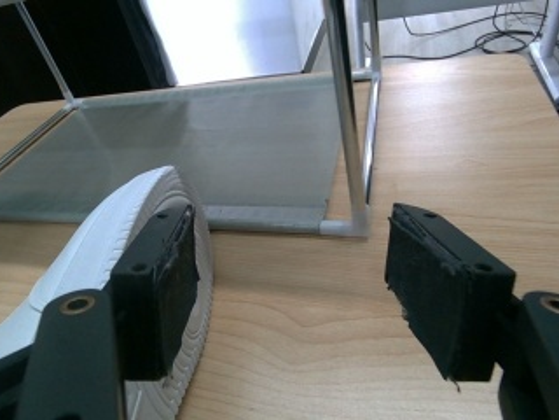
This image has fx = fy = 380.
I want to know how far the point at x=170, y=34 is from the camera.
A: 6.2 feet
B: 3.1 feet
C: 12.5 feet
A
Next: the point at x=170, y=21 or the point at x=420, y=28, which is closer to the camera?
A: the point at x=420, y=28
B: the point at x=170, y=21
B
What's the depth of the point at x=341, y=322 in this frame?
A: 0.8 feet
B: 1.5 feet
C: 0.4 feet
A
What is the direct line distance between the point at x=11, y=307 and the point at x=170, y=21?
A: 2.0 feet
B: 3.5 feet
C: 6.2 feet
C
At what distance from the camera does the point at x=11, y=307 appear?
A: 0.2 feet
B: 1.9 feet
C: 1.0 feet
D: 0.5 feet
C
